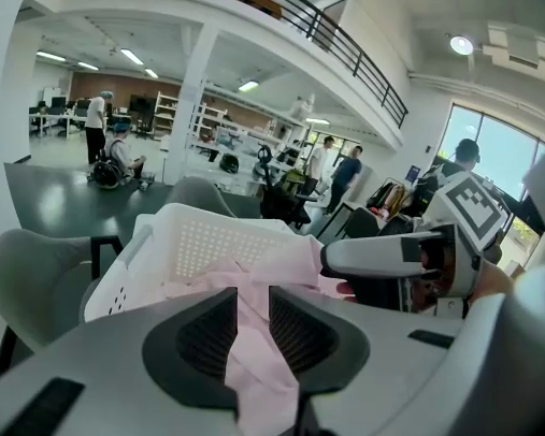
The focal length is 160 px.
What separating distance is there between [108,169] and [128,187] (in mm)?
425

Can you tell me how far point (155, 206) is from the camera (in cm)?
172.4

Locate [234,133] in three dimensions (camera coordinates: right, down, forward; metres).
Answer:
(-0.572, -1.327, 2.302)

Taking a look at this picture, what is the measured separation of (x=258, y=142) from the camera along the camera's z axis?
100.74 inches

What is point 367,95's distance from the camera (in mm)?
2695

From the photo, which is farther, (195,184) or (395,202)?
(395,202)

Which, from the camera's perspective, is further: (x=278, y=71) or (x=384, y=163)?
(x=384, y=163)

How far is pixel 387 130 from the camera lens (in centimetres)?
352.3

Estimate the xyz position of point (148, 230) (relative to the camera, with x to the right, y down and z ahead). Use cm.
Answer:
(-18.5, 2.2, 20.5)

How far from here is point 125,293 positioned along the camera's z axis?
0.149 metres

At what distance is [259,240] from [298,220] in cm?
161.7

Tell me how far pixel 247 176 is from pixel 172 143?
141.7 centimetres

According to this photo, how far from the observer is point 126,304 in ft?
0.498

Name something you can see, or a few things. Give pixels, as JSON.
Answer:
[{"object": "pink garment", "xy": [260, 358]}]

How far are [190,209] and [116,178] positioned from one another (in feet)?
7.104

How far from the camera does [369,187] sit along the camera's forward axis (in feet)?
15.428

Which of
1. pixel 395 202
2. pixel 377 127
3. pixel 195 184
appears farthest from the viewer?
pixel 395 202

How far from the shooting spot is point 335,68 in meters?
2.130
